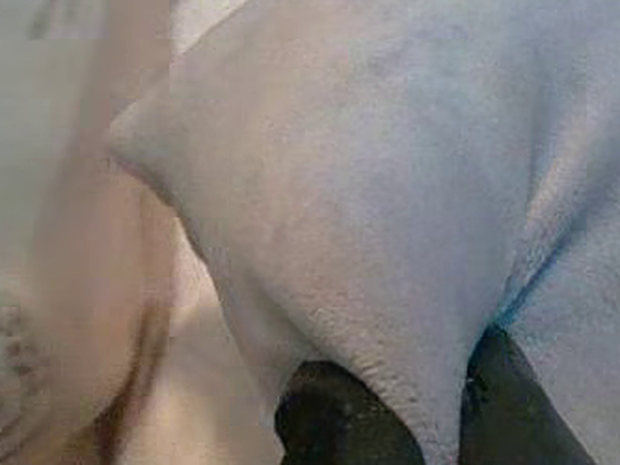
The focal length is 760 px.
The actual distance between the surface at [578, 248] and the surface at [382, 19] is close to 47 mm.
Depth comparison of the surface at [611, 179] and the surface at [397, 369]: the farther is the surface at [611, 179].
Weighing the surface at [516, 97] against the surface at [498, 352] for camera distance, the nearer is the surface at [498, 352].
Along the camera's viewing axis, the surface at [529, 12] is 119 mm out.
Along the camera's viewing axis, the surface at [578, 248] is 99 mm out.
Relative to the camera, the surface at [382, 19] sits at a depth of 120 mm.
